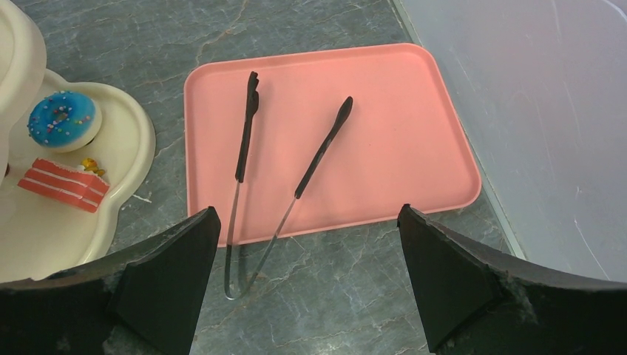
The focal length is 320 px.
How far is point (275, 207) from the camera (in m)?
0.33
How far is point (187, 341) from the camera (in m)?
0.11
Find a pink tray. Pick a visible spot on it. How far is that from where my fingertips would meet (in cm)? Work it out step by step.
Where the fingertips would meet: at (308, 214), depth ≈ 15.0 cm
Pink tray: at (397, 160), depth ≈ 35.4 cm
Ahead = object depth - fingertip depth = 35.4 - 15.0 = 20.4 cm
Right of the fingertips ≈ 9.6 cm
Down from the fingertips ≈ -3.6 cm
Distance = √(ahead² + right² + down²) = √(20.4² + 9.6² + (-3.6)²) = 22.8 cm
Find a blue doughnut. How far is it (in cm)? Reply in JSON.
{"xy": [61, 118], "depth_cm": 32.5}
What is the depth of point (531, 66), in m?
0.31
